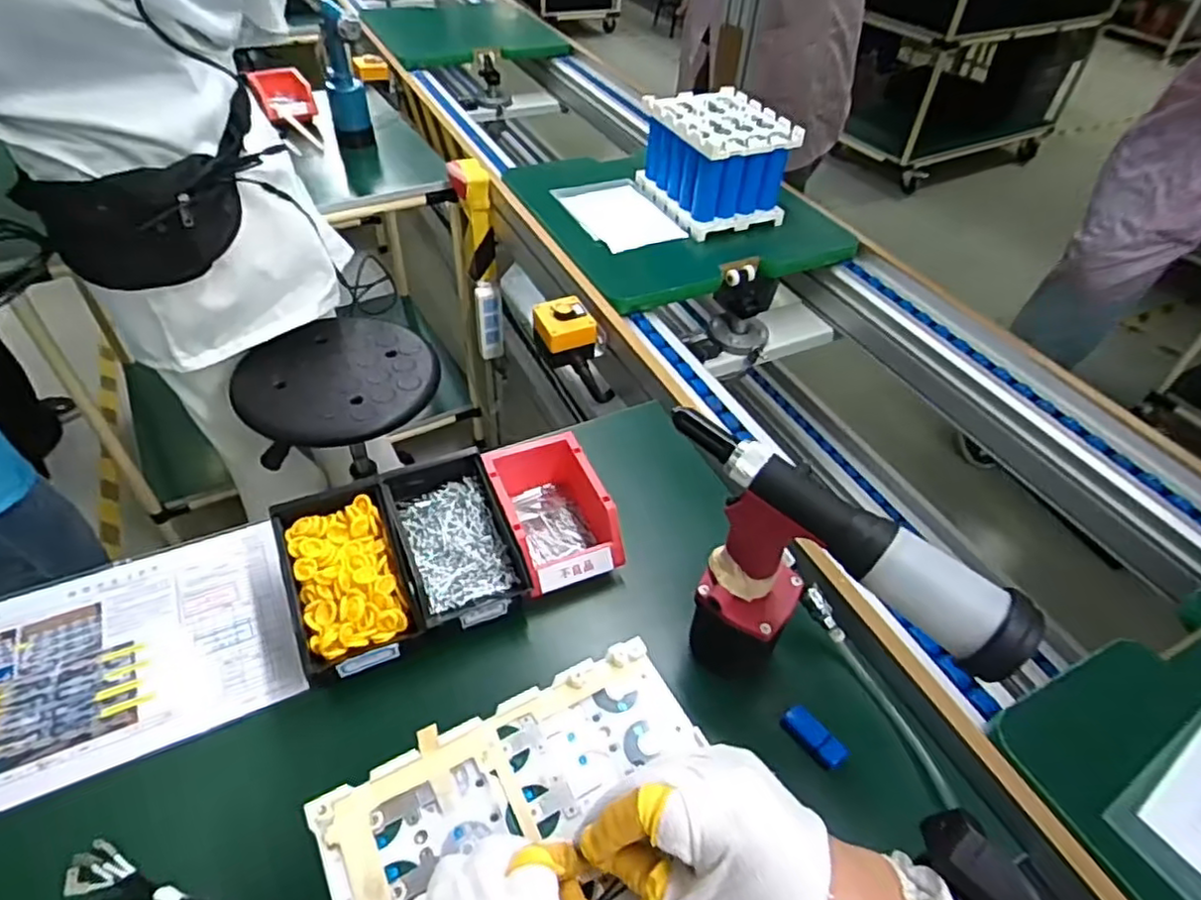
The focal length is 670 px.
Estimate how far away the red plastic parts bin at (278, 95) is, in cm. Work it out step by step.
Edges: (250, 87), (311, 87)
Physical size ≈ 13.3 cm
Apparent size = 311 − 250 = 61 px
Distance = focal length × physical size / apparent size = 670 × 13.3 / 61 = 146.1 cm
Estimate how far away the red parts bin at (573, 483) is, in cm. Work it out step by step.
Edges: (531, 439), (583, 581)
Physical size ≈ 16.1 cm
Apparent size = √((583 − 531)² + (581 − 439)²) = 151 px
Distance = focal length × physical size / apparent size = 670 × 16.1 / 151 = 71.4 cm
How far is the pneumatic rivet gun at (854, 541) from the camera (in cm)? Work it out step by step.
Edges: (672, 422), (1044, 634)
Physical size ≈ 35.6 cm
Apparent size = √((1044 − 672)² + (634 − 422)²) = 428 px
Distance = focal length × physical size / apparent size = 670 × 35.6 / 428 = 55.7 cm
